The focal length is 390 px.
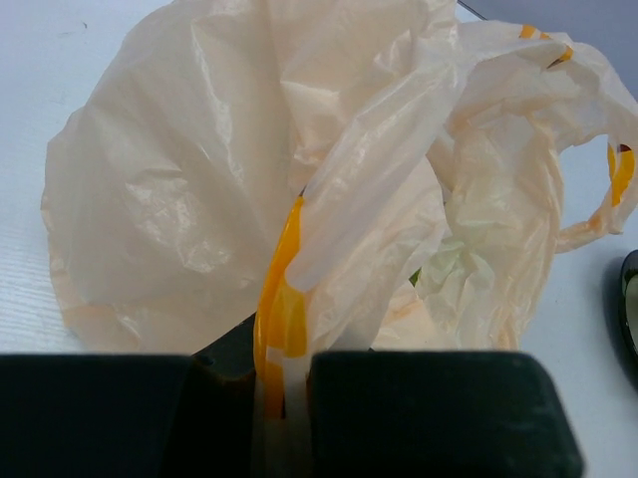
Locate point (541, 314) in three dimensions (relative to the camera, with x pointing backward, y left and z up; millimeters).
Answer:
(-425, -250, -76)

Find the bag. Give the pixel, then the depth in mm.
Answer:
(284, 330), 80 mm

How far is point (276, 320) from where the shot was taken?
0.264ft

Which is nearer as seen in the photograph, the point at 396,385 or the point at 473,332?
the point at 396,385

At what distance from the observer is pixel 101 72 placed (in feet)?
0.896

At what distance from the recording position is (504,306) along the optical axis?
30.5cm

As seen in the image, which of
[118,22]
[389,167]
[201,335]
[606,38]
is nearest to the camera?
[389,167]

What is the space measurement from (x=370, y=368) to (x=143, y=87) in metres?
0.175

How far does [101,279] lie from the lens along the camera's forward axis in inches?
7.75

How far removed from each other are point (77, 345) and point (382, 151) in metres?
0.206

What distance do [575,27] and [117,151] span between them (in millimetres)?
738

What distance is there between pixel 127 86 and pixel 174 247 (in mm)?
75

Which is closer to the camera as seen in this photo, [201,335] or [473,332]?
[201,335]

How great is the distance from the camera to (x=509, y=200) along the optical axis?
0.316 m

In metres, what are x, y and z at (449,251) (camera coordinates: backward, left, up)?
(-0.311, -0.108, -0.005)

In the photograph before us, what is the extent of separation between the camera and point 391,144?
4.11 inches

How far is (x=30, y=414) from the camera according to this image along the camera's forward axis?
1.20 inches

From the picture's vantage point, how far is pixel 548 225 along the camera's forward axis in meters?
0.322
